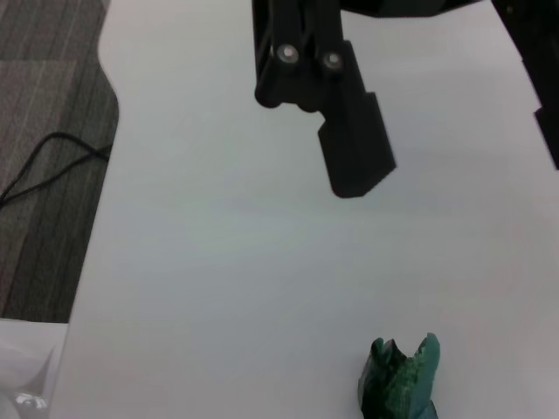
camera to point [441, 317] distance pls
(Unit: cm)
23.7 centimeters
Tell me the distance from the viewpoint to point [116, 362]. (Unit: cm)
23.5 centimeters
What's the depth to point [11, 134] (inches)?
52.0 inches
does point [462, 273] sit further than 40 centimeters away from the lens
no
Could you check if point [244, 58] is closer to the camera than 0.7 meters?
yes
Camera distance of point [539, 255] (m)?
0.248 meters
